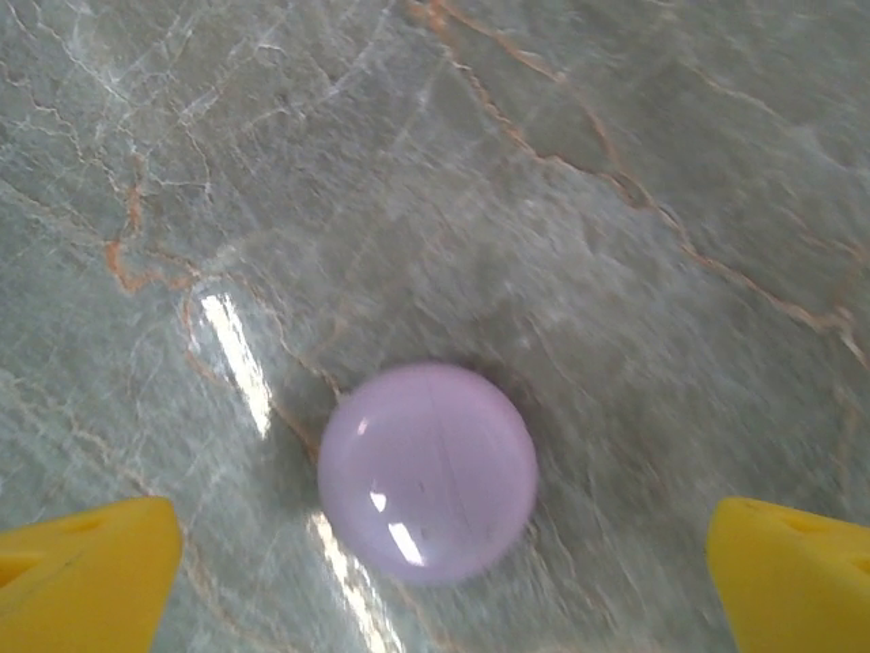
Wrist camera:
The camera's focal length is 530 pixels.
### How far is the round lavender charging case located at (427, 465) laterally from where the fingertips are? Answer in millimetres. Count left as positive.
3

### Measured only along the gripper's pointing direction, how far away from the fingertips is the round lavender charging case? Answer in millimetres.
22

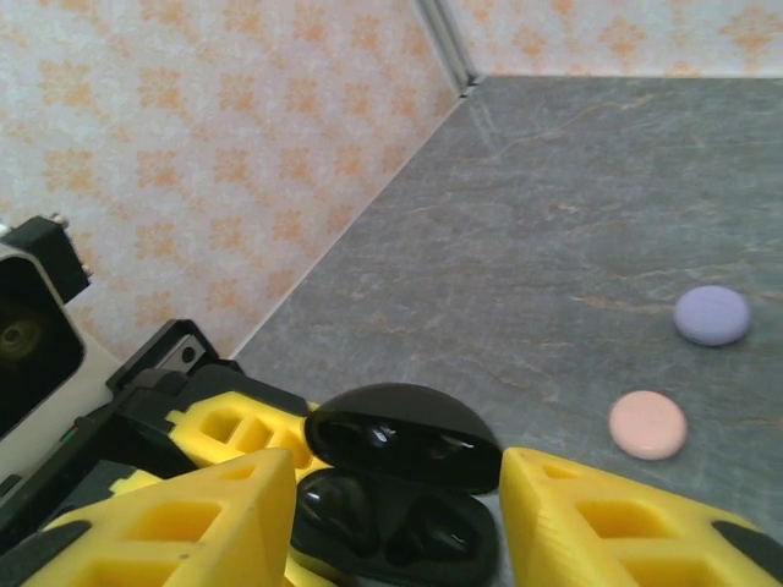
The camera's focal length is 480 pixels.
### How far is the pink disc laterally from where the fingertips are? Answer in millimetres. Use signs: + is left.
-178

### Measured only along the gripper's pointing direction, how far away from the fingertips is the pink disc? Answer in millimetres.
190

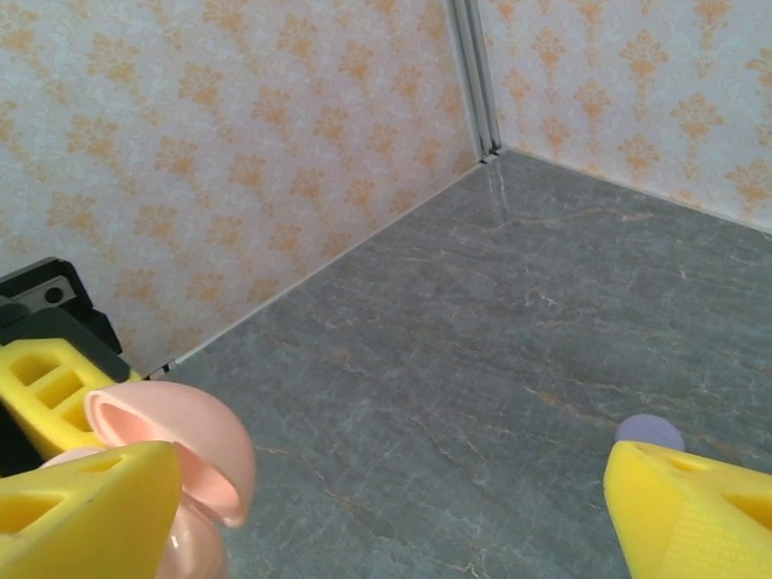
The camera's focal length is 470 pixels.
### How far is the round pale pink charging case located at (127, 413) laterally from where the fingertips are? Answer in millimetres. Use signs: + is left.
59

### Measured only along the gripper's pointing direction, how far away from the fingertips is the round pale pink charging case? Answer in millimetres.
12

